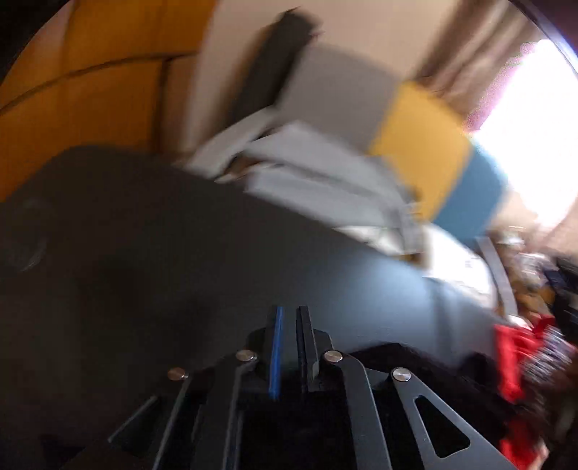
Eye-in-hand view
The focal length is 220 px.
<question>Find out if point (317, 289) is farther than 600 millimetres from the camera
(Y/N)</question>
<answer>N</answer>
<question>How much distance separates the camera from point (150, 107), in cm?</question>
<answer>Approximately 58.1 centimetres</answer>
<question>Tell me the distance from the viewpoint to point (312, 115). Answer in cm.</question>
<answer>Approximately 68.5 centimetres</answer>
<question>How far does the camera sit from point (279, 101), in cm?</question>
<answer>Approximately 67.3 centimetres</answer>
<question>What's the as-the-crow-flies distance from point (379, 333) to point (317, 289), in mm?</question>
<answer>Approximately 110 millimetres</answer>
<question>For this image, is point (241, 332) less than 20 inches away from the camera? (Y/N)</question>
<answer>Y</answer>
